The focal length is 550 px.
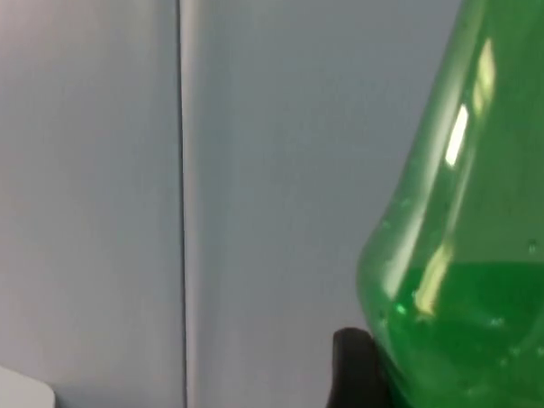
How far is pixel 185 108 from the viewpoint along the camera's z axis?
330 mm

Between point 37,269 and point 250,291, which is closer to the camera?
point 250,291

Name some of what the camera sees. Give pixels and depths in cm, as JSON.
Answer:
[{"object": "grey partition wall", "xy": [250, 166], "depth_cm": 31.2}]

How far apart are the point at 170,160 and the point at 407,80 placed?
0.496 ft

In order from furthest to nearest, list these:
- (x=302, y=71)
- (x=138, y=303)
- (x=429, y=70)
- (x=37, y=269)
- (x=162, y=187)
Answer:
(x=37, y=269) > (x=138, y=303) > (x=162, y=187) > (x=302, y=71) > (x=429, y=70)

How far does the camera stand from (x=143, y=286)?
365mm

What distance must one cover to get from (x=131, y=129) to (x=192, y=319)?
127mm

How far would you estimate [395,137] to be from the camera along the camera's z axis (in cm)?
27.1

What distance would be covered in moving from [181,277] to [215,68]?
0.431 ft

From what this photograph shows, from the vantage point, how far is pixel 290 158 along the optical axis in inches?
11.79

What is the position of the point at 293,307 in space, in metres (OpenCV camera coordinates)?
(0.012, 0.059, 0.311)

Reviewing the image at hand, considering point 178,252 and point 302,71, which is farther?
point 178,252

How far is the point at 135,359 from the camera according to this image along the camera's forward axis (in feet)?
1.241

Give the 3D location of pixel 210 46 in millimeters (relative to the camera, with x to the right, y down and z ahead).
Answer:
(-35, -90, 316)

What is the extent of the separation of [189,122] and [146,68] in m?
0.046

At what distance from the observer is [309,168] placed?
29.5 centimetres

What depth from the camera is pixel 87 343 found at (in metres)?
0.400

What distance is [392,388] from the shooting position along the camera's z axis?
0.286 feet
